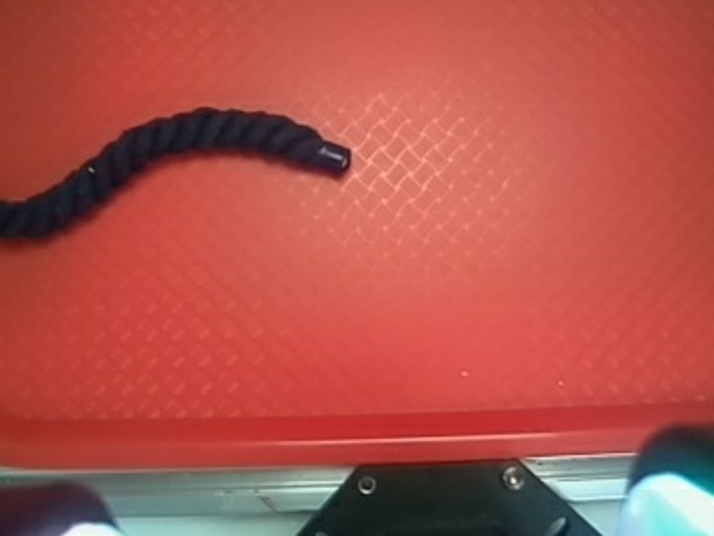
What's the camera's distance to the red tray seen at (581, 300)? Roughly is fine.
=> I'd estimate 28 centimeters.
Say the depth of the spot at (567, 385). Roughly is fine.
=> The depth is 28 centimeters.
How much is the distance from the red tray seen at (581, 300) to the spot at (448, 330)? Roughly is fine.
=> ~6 centimeters
